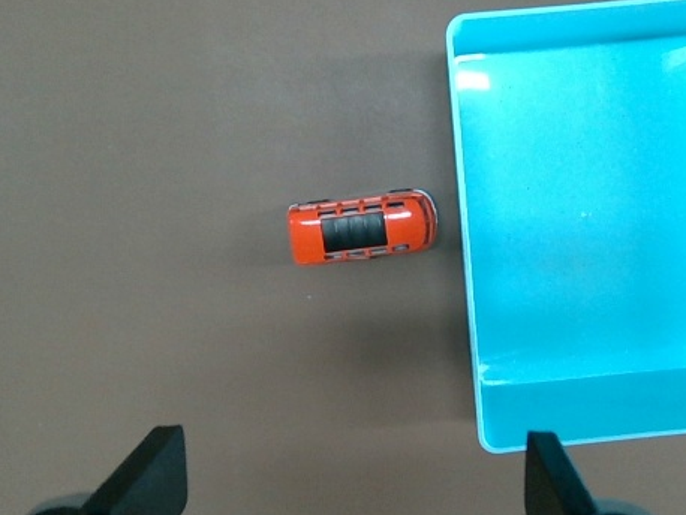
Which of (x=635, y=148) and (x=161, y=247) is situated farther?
(x=161, y=247)

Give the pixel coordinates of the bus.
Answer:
(364, 229)

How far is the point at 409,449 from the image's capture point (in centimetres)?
54.5

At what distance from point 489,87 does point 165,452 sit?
1.381 feet

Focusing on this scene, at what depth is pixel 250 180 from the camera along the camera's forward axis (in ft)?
1.68

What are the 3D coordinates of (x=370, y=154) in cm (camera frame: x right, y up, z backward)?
(2.5, 8.9, -50.0)

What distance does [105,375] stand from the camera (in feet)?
1.83

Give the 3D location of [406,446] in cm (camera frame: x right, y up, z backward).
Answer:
(6.0, -17.7, -54.4)

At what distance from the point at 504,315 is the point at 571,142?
163mm

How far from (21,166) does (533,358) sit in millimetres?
485

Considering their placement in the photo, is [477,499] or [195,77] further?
[477,499]

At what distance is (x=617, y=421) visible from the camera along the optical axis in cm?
45.0

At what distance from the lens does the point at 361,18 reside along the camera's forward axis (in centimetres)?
47.9

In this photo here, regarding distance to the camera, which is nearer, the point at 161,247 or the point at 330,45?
the point at 330,45

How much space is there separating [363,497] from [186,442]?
174mm

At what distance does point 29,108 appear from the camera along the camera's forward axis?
1.700 ft

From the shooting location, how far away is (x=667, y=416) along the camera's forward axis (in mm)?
445

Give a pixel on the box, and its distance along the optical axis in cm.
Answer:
(593,217), 49.1 cm

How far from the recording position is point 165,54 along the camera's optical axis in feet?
1.64
